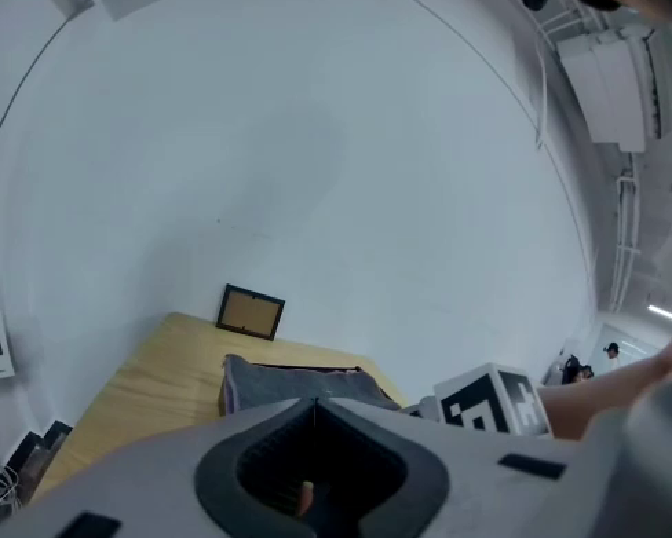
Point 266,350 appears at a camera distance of 44.2 cm.
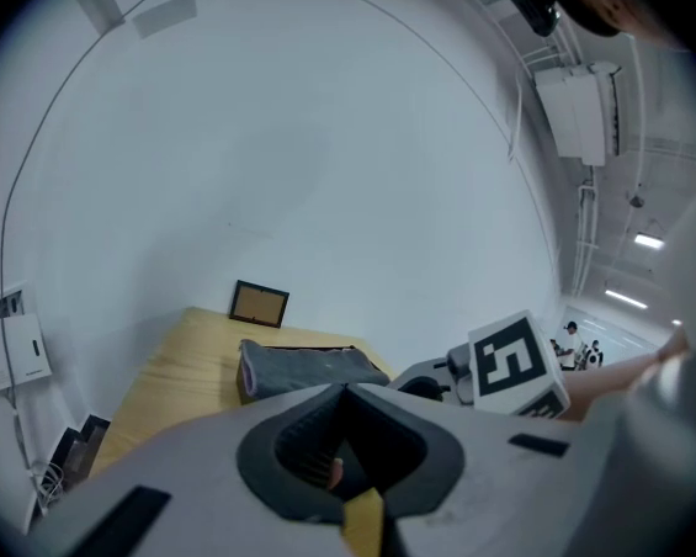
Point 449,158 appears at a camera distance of 67.9 cm.
